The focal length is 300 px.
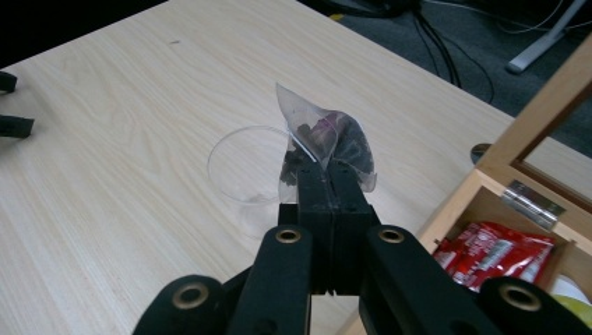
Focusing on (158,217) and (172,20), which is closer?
(158,217)

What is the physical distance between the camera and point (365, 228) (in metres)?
0.080

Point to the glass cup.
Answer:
(247, 164)

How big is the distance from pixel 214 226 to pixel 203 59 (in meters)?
0.262

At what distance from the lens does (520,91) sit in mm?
1321

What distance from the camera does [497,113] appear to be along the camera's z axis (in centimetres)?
38.8

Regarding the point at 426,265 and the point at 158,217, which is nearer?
the point at 426,265

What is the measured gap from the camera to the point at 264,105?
0.387m

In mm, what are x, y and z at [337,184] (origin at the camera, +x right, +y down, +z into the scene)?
(13, 6, 95)

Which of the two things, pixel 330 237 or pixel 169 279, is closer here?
pixel 330 237

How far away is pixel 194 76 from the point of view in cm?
41.6

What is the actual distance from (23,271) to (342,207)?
324 millimetres

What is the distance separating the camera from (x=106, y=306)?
0.251 metres

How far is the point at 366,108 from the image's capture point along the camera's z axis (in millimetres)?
387

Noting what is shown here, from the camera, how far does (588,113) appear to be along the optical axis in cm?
127.9

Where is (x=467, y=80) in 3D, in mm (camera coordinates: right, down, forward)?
(771, -391, 1356)

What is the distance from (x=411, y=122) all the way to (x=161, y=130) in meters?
0.303

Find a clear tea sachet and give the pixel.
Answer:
[324, 140]

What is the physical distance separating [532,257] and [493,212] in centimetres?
4.5
